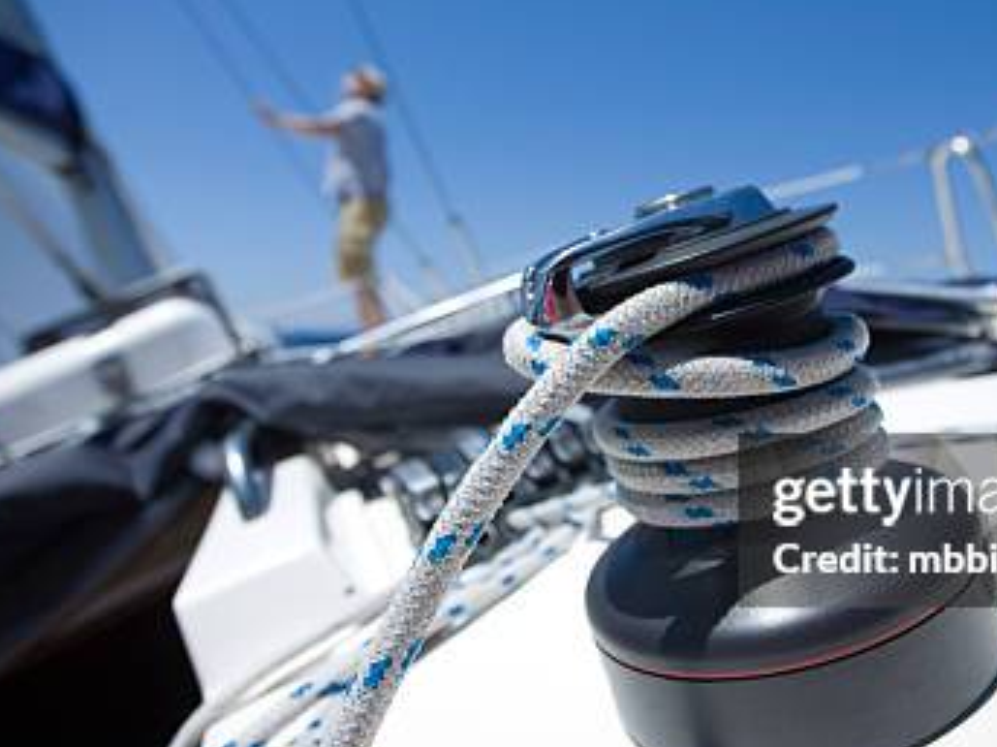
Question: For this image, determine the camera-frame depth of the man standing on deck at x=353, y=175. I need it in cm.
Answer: 328.3

